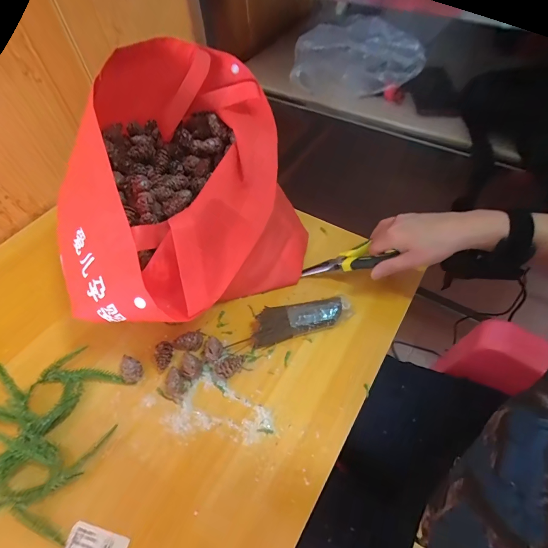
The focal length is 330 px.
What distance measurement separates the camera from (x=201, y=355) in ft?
1.354

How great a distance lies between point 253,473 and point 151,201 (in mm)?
342

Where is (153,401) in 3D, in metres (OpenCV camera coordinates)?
(-0.139, 0.148, 0.384)

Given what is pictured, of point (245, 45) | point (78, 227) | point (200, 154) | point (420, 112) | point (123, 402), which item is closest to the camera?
point (78, 227)

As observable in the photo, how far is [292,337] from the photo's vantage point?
1.364ft

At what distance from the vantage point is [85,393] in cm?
39.2

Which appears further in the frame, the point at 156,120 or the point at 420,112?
the point at 420,112

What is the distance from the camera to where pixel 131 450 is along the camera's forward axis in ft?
1.165

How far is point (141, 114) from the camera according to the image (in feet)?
1.628

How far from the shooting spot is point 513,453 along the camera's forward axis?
20.3 cm

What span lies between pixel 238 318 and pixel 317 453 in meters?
0.186

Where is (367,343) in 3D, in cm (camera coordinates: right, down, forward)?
(11.8, 8.8, 42.1)

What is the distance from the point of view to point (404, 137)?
601 millimetres

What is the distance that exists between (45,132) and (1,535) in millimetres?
536

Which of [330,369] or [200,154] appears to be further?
[200,154]

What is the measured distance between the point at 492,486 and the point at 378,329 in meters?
0.242

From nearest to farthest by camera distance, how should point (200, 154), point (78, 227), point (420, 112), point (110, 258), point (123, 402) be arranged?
point (110, 258)
point (78, 227)
point (123, 402)
point (200, 154)
point (420, 112)

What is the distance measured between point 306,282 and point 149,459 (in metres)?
0.286

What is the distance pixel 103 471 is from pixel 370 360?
0.319m

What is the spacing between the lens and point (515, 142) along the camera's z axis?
57.3cm

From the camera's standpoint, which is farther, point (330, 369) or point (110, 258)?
point (330, 369)

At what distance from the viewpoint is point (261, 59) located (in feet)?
2.384

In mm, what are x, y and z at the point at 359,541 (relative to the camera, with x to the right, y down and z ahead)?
(89, 280, 345)
